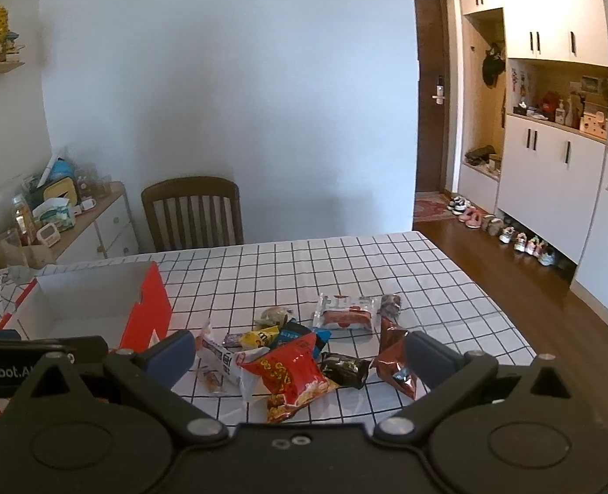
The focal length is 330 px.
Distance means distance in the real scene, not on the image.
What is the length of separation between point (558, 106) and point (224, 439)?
8.748 ft

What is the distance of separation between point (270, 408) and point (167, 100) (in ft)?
3.80

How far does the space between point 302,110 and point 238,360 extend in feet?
3.40

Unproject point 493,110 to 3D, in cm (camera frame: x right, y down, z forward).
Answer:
(176.8, -128.9, 248.1)

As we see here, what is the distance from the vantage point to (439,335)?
1.450 feet

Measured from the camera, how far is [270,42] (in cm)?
102.8

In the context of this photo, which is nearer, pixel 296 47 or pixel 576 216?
pixel 296 47

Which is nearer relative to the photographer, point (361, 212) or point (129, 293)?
point (129, 293)

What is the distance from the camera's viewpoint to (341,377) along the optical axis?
369mm

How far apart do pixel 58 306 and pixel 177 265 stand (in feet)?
0.90

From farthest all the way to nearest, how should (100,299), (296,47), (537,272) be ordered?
(537,272)
(296,47)
(100,299)

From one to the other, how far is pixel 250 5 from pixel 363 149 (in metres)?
0.73

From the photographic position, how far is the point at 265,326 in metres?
0.47

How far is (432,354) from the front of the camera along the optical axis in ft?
0.33

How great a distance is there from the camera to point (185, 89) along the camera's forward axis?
3.506 feet

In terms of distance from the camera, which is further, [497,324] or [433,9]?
[433,9]

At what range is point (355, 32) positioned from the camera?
1.03 m

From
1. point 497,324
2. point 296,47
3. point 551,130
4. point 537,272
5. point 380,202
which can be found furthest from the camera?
point 537,272

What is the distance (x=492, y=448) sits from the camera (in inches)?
1.73

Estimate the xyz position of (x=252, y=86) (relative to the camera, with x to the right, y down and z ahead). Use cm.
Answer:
(-19.0, -59.8, 110.0)

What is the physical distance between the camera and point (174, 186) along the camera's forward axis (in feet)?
3.93

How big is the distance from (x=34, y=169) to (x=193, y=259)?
3.081 ft

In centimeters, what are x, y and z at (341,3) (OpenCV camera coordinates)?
(14.1, -92.2, 97.4)
